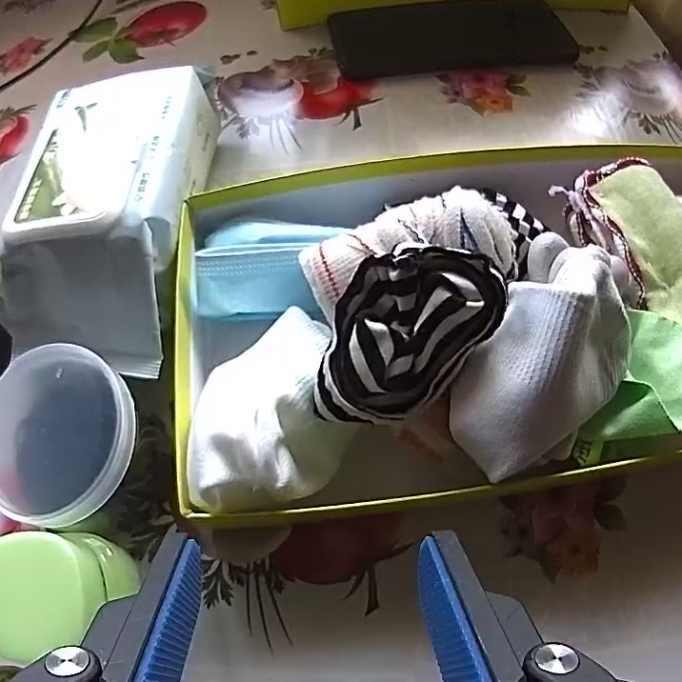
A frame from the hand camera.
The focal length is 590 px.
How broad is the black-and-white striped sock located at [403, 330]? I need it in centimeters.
4.8 cm

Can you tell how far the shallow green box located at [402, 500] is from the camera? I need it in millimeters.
199 mm

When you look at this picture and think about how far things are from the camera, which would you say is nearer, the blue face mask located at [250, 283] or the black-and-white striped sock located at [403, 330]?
The black-and-white striped sock

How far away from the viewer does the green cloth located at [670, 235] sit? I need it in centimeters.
21.0 cm

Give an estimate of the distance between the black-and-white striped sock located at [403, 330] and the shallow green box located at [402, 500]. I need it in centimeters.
5.8 cm

